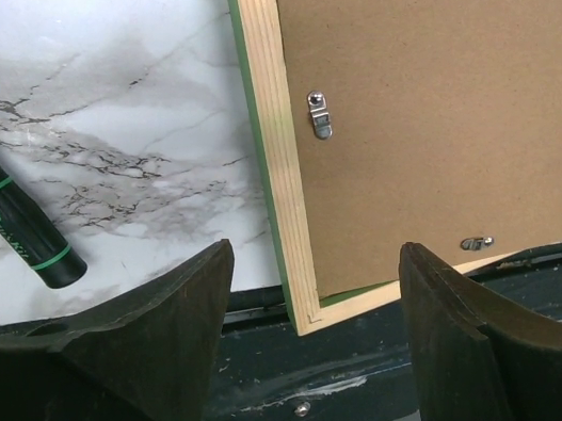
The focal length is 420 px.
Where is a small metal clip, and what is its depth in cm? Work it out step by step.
Position in the image: (316, 98)
Edge pixels: (313, 91), (325, 138)
Span in pixels = √((325 - 313)² + (138 - 91)²) = 49 px
True span ≈ 2.3 cm
Distance = focal length · true span / span in pixels = 420 · 2.3 / 49 = 19.7 cm
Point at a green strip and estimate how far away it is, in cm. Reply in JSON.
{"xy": [60, 256], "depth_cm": 17.2}
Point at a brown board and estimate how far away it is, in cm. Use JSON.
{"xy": [494, 75], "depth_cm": 21.2}
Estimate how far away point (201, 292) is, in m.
0.11
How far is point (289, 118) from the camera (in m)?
0.19
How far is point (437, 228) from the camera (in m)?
0.25
